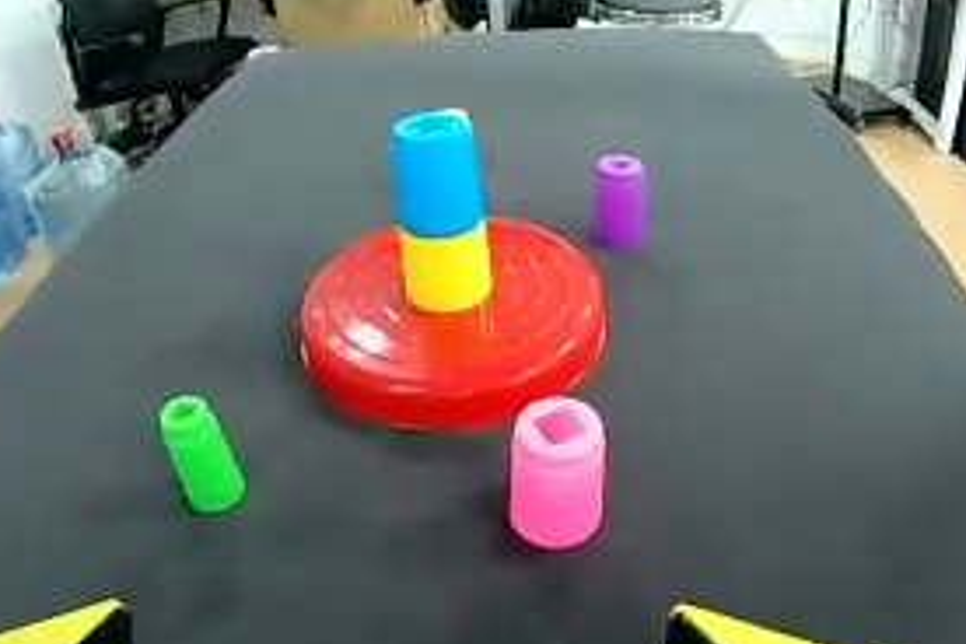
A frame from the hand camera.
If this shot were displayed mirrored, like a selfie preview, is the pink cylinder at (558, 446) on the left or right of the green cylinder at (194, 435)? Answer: left
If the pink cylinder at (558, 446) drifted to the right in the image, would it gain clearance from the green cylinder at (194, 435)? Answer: yes
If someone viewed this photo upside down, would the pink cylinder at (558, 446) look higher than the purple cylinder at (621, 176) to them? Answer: yes
